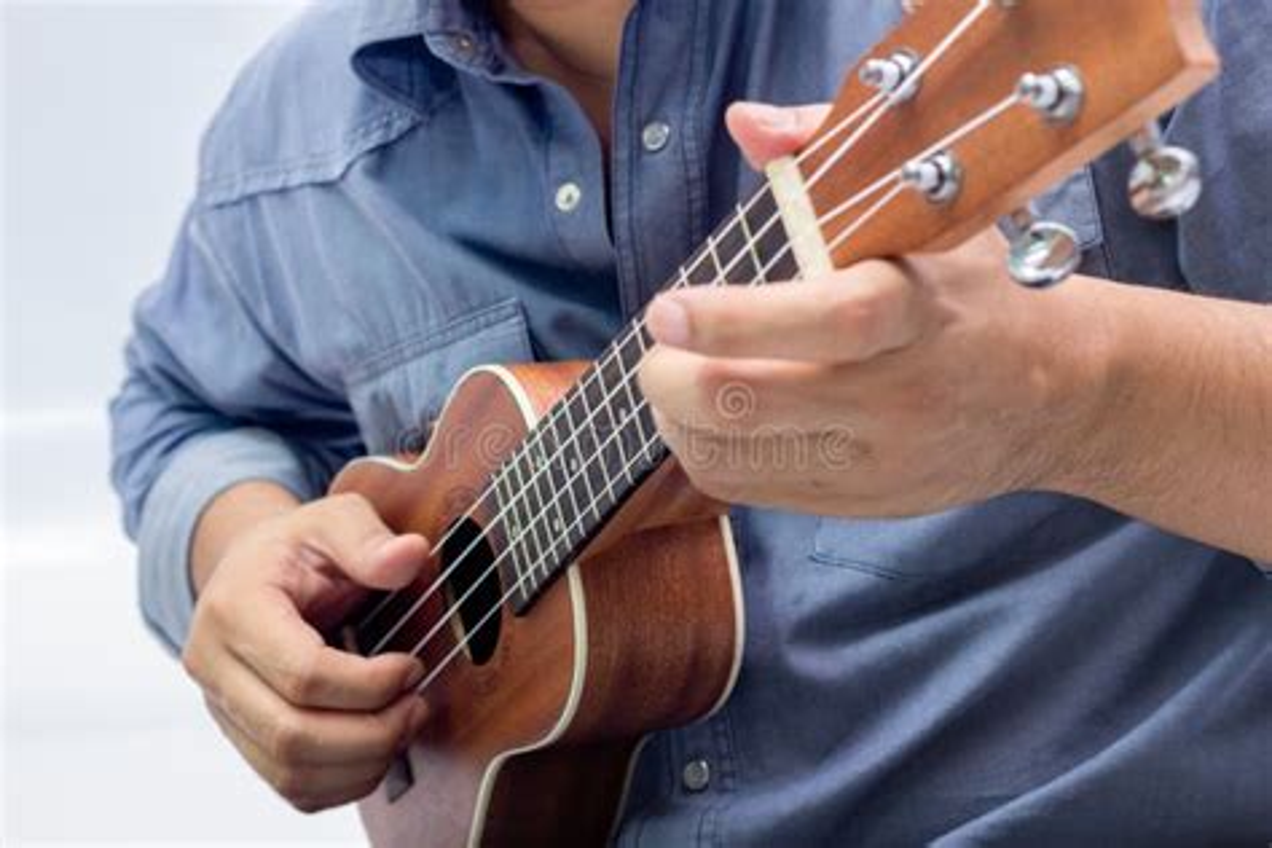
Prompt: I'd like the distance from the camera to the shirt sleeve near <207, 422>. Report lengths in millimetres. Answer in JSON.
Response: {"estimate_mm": 1824}

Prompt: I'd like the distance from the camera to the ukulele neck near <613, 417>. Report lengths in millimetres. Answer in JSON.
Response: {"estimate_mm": 1298}

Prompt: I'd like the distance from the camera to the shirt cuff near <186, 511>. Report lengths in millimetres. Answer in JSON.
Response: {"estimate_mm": 1765}

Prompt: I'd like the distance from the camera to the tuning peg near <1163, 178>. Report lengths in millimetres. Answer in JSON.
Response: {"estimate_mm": 1003}

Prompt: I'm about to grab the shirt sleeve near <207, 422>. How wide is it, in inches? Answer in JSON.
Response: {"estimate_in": 5.8}

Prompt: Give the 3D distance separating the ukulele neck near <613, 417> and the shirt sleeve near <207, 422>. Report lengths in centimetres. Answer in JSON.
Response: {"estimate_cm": 58.1}

